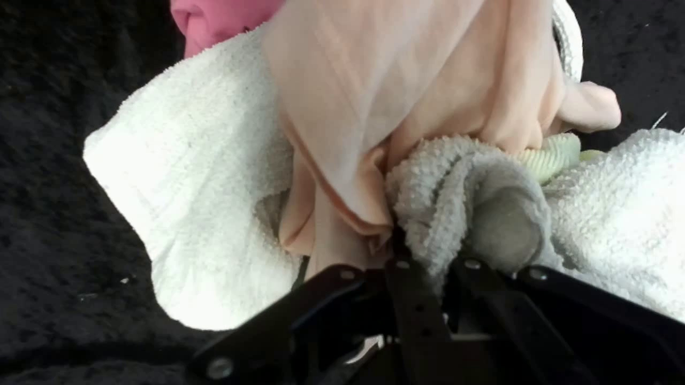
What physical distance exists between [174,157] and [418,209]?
0.110 metres

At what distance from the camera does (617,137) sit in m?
0.293

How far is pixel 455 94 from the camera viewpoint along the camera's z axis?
15.1cm

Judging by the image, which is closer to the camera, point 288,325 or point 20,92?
point 288,325

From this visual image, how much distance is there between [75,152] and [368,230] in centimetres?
23.0

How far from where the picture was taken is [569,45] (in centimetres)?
26.4

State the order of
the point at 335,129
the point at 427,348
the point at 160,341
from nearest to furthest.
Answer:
the point at 427,348
the point at 335,129
the point at 160,341

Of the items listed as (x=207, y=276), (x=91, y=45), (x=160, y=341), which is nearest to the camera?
(x=207, y=276)

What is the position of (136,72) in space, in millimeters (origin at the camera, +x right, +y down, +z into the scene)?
(-135, -80, 255)

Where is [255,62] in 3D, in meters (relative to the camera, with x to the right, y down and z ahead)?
(-0.038, -0.056, 0.167)

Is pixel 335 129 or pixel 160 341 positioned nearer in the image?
pixel 335 129

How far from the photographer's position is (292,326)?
0.096 meters

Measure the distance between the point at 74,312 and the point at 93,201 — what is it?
8.9 cm

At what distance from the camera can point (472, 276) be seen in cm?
12.1

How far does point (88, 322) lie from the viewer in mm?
297

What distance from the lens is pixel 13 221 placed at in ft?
0.900

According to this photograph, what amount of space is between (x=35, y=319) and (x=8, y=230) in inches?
2.78

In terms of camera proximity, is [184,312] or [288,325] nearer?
[288,325]

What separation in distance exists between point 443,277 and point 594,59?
24.0 centimetres

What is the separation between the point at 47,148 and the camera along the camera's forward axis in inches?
10.39

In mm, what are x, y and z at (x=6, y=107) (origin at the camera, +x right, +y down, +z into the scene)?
(-220, -57, 255)

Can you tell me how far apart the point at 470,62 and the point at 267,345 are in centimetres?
12.2

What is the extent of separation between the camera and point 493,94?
15.2 centimetres
